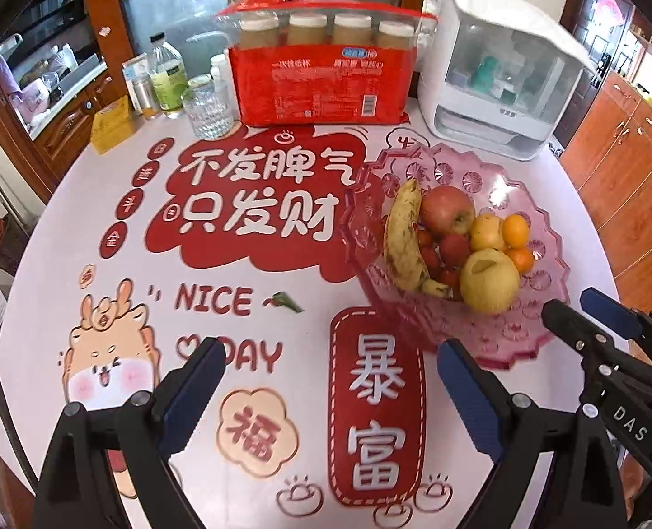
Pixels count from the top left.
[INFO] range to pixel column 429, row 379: 9.9 inches
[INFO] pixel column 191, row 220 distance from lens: 13.3 inches
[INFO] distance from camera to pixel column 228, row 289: 11.5 inches
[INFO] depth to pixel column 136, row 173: 15.3 inches
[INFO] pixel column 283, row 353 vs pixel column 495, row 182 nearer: Pixel column 283, row 353
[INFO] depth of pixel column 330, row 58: 12.6 inches
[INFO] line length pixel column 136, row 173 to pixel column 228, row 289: 12.3 inches
